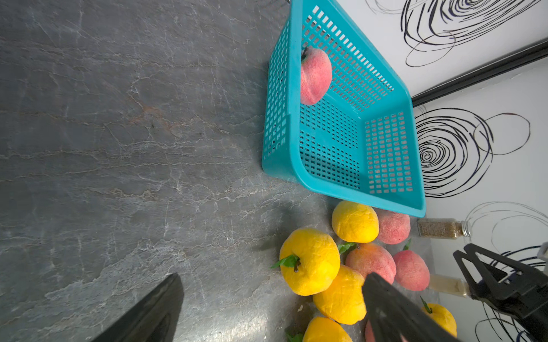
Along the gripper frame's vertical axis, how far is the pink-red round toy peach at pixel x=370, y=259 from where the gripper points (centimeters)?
down 17.8
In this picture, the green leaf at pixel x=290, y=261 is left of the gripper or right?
right
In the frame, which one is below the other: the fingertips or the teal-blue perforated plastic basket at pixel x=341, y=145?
the fingertips
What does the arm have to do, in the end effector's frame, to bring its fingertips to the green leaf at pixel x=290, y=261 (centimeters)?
right 2.2 / down 11.0 / forward 10.2
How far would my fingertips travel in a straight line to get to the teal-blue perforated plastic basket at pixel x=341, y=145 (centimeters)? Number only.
36.3
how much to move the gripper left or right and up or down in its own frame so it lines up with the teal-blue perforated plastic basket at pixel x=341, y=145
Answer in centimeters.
right 14.8 / down 4.8
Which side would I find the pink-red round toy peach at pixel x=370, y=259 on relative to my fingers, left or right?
right
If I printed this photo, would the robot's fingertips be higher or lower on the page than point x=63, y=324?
higher
